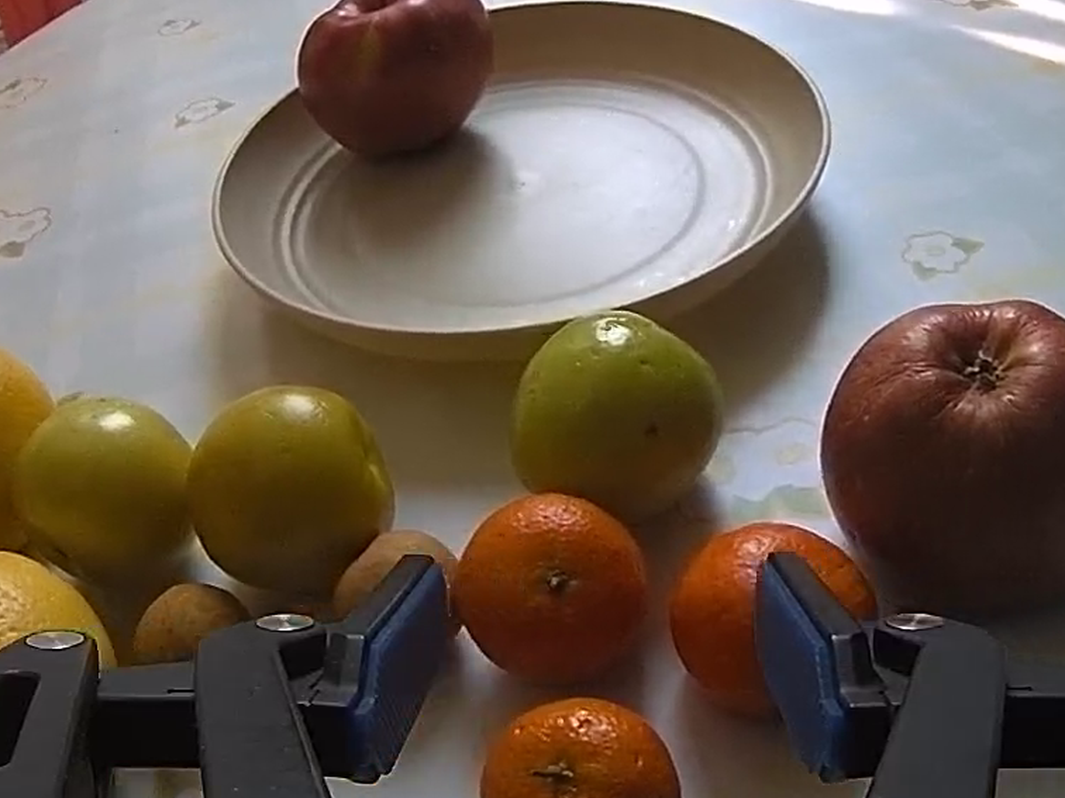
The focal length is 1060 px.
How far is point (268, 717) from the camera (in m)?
0.08
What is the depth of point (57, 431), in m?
0.22
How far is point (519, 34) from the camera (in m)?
0.40
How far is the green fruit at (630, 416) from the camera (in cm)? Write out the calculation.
Real size ≈ 4.4 cm
Edge pixels: (520, 381), (715, 444)
Size in pixels = √((715 - 520)² + (444 - 381)²) = 205 px
Depth = focal length · real size / size in pixels = 1060 · 4.4 / 205 = 22.8 cm
